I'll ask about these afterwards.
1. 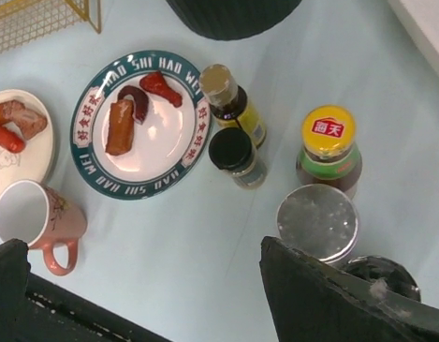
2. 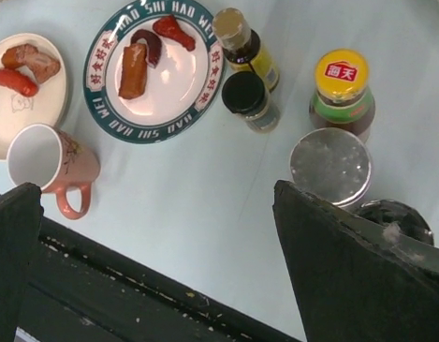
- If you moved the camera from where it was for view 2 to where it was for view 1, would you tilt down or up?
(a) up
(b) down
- a
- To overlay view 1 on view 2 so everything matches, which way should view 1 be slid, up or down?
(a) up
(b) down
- a
